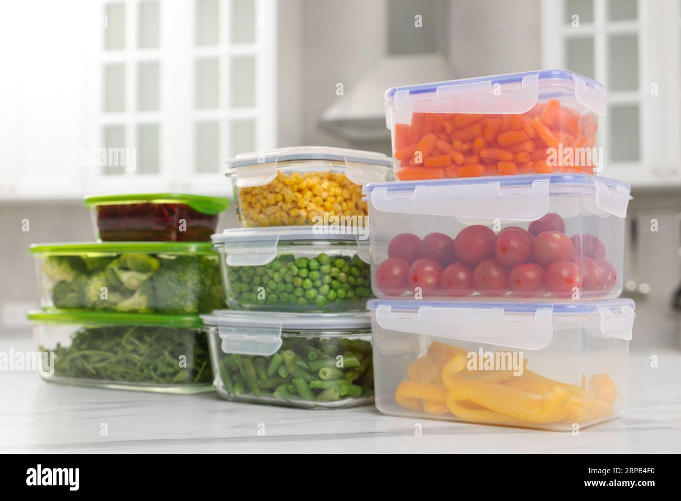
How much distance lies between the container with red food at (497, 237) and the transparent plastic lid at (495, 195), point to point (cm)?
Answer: 3
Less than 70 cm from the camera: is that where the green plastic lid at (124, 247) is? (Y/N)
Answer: N
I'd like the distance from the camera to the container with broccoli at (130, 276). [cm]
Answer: 114
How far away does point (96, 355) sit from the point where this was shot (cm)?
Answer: 116
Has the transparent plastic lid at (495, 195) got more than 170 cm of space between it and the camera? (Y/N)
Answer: N
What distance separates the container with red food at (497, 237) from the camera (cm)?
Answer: 93
